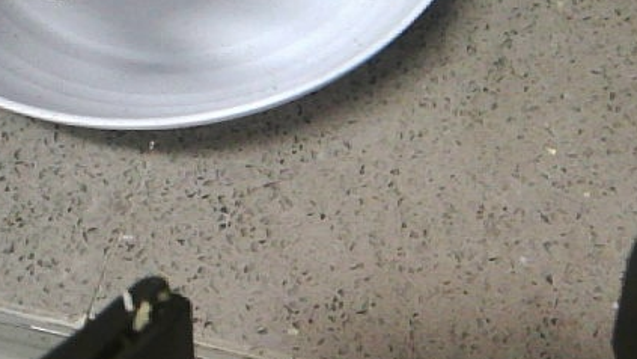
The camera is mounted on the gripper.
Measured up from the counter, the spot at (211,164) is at 0.00 m.
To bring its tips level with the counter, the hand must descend 0.11 m.
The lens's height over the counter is 0.23 m.
